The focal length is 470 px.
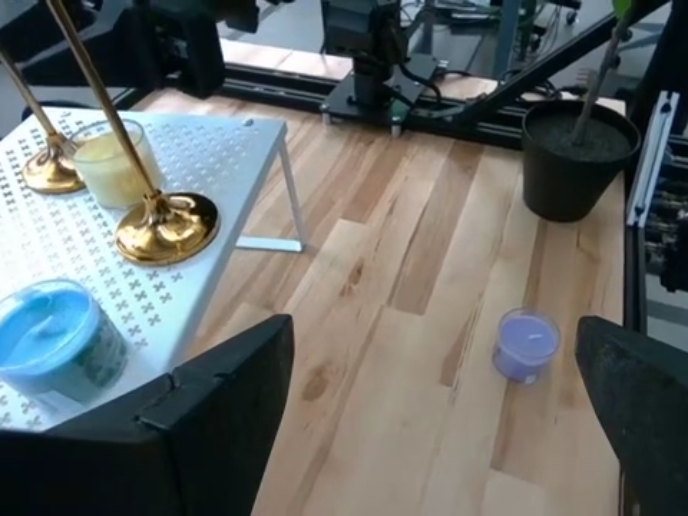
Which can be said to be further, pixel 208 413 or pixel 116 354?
pixel 116 354

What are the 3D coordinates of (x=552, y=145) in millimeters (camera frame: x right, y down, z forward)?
(229, -124, 488)

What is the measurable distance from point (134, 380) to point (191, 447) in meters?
0.21

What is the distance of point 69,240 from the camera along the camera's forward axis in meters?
0.33

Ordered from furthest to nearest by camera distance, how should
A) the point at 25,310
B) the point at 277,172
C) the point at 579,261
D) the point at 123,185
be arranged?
the point at 277,172 > the point at 579,261 > the point at 123,185 > the point at 25,310

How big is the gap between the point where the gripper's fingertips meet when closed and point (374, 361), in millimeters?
320

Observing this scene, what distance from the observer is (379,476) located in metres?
0.35

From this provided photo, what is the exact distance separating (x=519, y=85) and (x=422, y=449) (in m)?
0.46

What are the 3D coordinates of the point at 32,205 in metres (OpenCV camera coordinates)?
(-0.224, -0.038, 0.358)

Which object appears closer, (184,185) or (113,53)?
(113,53)

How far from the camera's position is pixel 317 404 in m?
0.40

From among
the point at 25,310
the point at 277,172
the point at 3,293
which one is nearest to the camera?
the point at 25,310

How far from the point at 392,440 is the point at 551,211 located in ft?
1.04

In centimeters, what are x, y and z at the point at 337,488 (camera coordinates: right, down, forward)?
(-0.4, 17.3, 34.9)

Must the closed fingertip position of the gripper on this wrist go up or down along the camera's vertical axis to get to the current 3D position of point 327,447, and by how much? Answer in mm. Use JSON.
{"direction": "down", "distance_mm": 131}

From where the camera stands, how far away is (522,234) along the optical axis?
0.51m

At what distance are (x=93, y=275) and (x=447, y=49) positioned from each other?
2.32 m

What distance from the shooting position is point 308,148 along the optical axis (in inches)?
25.78

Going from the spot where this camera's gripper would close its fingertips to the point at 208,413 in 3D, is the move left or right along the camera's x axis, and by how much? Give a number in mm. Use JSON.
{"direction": "left", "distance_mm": 41}

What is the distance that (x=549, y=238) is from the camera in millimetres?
504

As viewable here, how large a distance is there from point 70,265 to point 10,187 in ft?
0.38

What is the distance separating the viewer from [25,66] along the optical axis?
304 millimetres

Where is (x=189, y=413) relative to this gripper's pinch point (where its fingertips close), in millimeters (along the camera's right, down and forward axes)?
(-43, 1, -42)

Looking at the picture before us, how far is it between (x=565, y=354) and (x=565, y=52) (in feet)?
1.14

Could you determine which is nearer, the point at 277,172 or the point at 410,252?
the point at 410,252

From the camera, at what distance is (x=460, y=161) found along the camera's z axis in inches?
24.04

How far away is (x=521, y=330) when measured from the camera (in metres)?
0.39
